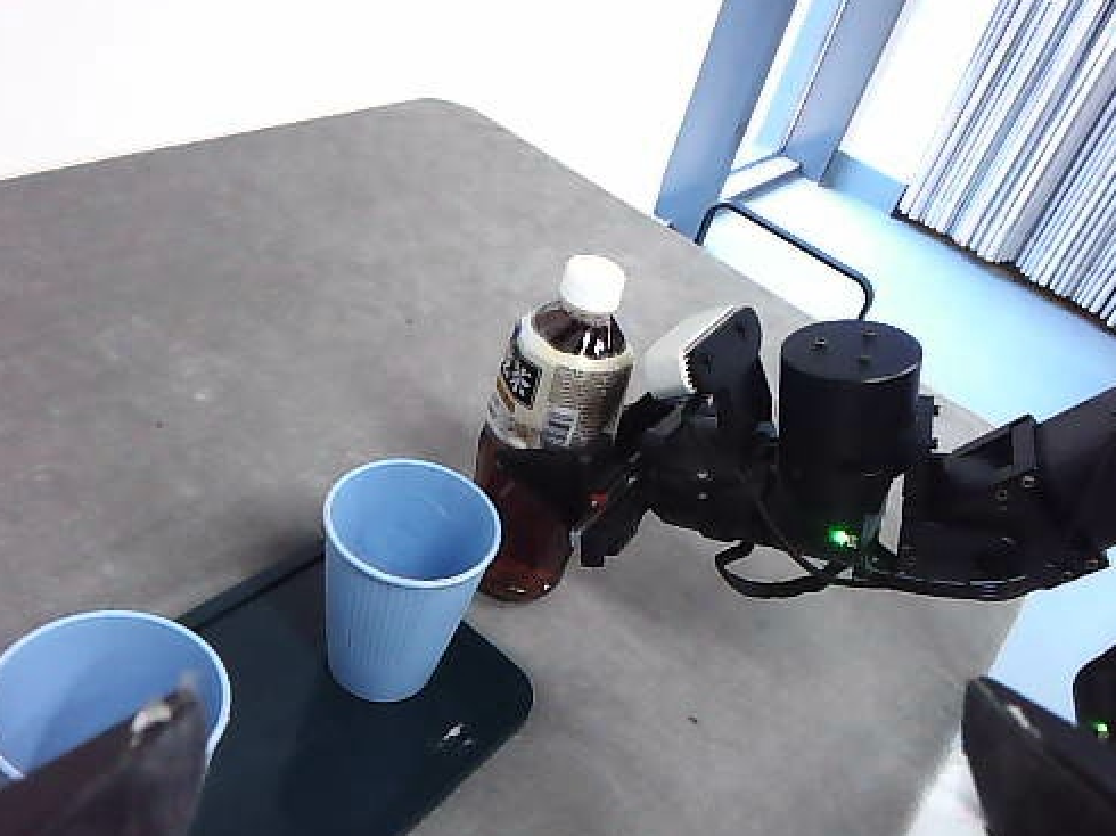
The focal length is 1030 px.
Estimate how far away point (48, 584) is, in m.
0.542
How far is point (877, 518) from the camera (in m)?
0.505
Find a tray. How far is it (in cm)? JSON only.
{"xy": [324, 773], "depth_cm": 50.4}
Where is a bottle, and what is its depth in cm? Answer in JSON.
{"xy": [565, 363], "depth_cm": 51.7}
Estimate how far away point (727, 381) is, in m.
0.511
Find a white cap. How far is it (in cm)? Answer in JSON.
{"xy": [593, 283], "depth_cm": 51.0}
